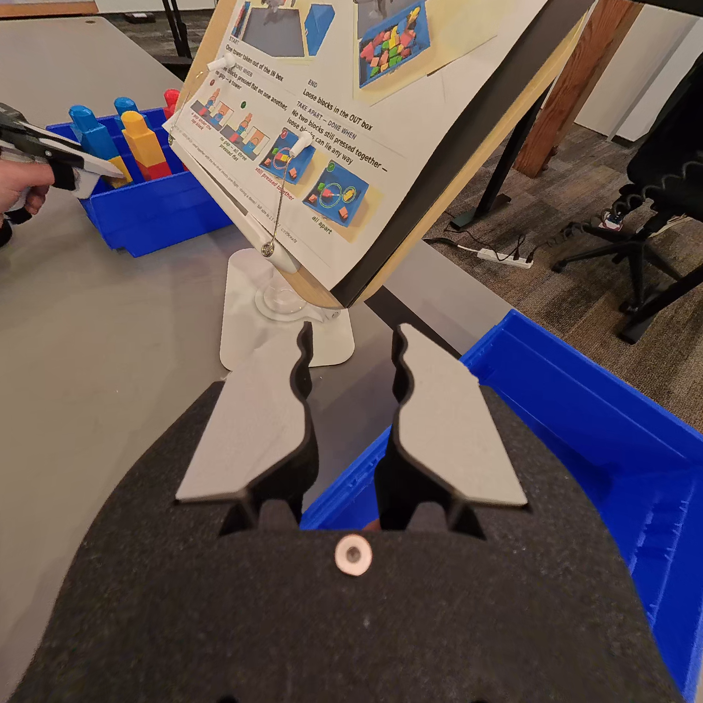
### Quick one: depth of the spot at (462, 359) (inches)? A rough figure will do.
11 inches.

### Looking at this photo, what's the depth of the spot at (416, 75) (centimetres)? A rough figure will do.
18 centimetres.

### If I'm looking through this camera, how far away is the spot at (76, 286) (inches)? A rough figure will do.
16 inches.

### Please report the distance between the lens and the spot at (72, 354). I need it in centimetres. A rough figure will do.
35 centimetres.

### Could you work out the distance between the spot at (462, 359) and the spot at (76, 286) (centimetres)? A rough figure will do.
51 centimetres.

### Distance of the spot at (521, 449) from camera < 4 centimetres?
No.

